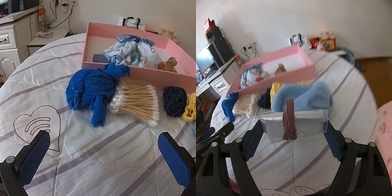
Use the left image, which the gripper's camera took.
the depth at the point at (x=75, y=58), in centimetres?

27.6 cm.

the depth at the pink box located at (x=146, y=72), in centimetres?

19.9 cm.

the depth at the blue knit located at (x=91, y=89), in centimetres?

16.5 cm.

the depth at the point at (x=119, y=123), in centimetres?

17.6 cm.

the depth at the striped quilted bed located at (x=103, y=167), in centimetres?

13.2 cm.

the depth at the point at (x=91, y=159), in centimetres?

13.8 cm.

